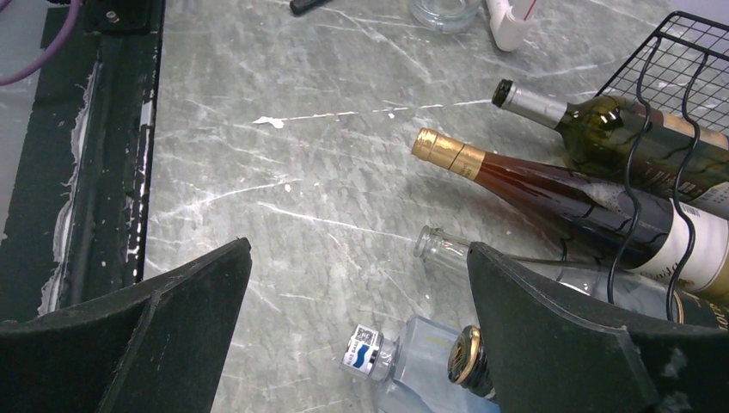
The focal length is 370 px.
> Looking at this photo, what's the depth of the table near <301, 129>?
40.6 cm
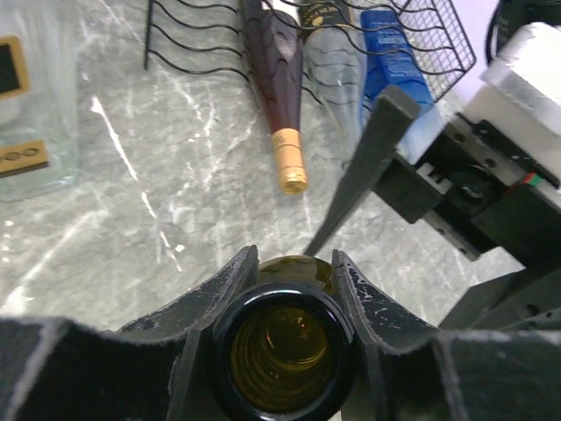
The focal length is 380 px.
> Looking at this photo, what's the depth of the blue box near <394, 53>?
51.6 cm
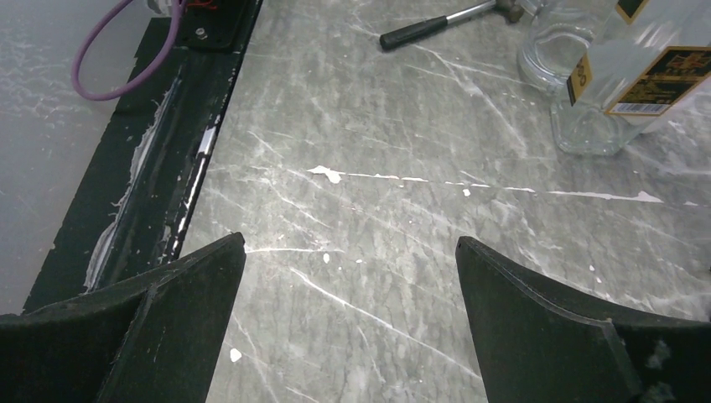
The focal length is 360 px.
> Looking at this photo, what's the depth of the black rail near <168, 168>?
36.4 cm
